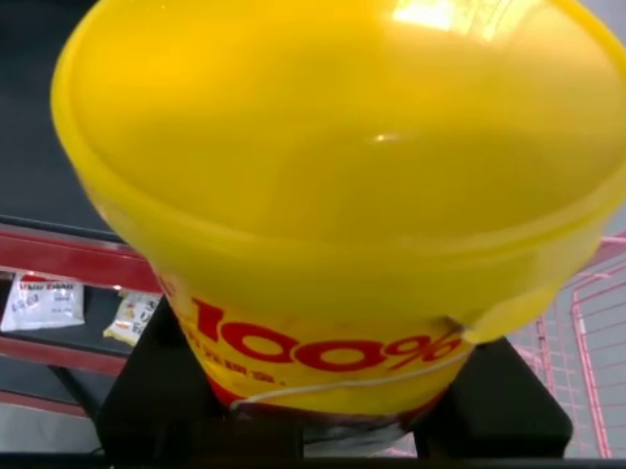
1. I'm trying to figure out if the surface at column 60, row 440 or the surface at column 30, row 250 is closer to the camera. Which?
the surface at column 30, row 250
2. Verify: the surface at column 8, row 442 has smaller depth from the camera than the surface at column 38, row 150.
nope
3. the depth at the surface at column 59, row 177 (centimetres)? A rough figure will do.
35 cm
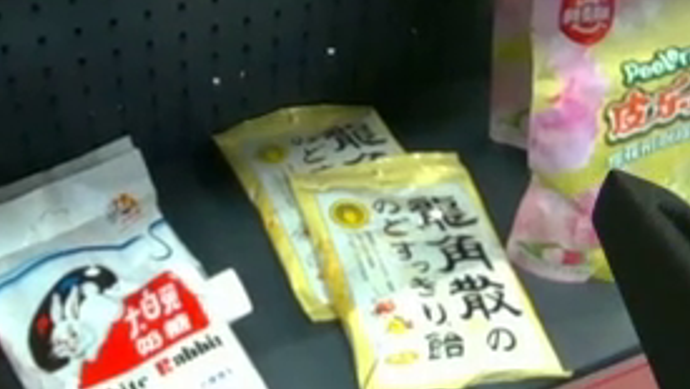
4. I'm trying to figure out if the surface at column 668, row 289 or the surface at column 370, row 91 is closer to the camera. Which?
the surface at column 668, row 289
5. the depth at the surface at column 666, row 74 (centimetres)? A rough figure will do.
52 cm
